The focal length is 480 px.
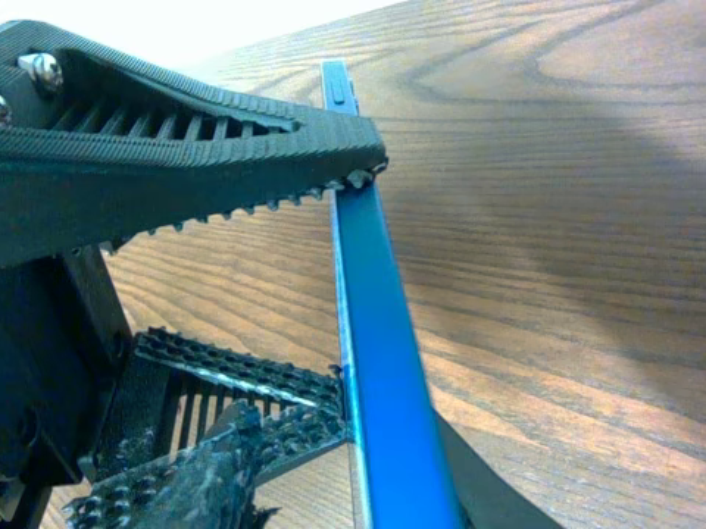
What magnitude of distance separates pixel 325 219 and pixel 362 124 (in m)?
0.283

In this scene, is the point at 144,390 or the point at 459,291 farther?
the point at 459,291

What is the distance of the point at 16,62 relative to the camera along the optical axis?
3.00 inches

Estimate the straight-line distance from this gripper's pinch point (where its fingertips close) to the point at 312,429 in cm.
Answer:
3.5

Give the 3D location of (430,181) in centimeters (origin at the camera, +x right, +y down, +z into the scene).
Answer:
(5.3, -5.8, 34.0)

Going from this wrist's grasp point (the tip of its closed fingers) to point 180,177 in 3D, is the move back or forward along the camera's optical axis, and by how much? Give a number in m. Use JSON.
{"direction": "back", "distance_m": 0.029}

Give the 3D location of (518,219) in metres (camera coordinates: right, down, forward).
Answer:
(0.098, -0.027, 0.296)

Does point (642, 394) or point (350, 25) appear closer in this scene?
point (642, 394)

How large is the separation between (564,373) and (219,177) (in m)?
0.227

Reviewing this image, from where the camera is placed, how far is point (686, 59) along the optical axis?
29.2 cm

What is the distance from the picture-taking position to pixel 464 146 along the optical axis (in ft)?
1.114

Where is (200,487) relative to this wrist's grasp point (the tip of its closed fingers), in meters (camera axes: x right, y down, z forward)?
(-0.013, -0.002, -0.027)

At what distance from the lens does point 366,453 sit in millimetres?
57

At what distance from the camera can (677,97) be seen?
0.933ft

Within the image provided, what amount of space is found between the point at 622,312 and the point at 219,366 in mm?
202

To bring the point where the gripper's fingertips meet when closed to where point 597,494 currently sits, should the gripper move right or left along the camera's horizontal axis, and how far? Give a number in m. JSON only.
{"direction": "right", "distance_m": 0.116}

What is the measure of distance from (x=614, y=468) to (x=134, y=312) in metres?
0.387

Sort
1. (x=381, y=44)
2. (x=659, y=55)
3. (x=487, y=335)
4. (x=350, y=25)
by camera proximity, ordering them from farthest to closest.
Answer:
(x=350, y=25), (x=381, y=44), (x=659, y=55), (x=487, y=335)

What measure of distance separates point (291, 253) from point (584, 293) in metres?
0.203

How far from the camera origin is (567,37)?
340 millimetres

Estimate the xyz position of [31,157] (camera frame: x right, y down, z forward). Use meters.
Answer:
(-0.041, -0.014, 0.057)

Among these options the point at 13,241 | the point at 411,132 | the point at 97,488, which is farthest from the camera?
the point at 411,132

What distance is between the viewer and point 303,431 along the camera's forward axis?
12.8 centimetres

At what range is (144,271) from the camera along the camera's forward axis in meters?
0.454

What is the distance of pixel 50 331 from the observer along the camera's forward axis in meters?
0.112

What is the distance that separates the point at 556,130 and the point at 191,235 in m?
0.315

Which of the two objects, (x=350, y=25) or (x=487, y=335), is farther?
(x=350, y=25)
